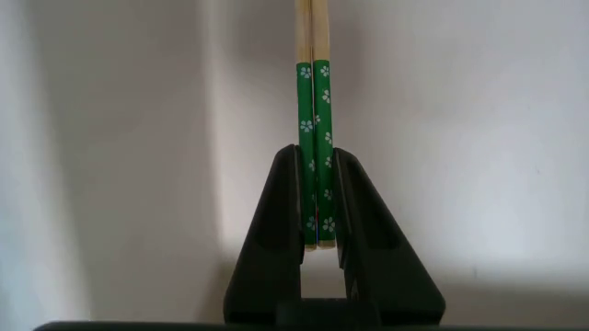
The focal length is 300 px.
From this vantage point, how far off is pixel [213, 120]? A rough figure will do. about 9 inches
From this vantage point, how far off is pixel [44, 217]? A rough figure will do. about 4 inches
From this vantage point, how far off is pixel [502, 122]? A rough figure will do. about 7 inches
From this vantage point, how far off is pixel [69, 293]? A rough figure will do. about 5 inches
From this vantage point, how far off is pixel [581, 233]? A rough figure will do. about 8 inches
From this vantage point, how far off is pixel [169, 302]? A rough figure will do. about 7 inches
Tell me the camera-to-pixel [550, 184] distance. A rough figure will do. about 8 inches
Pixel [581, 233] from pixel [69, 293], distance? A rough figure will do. about 11 inches
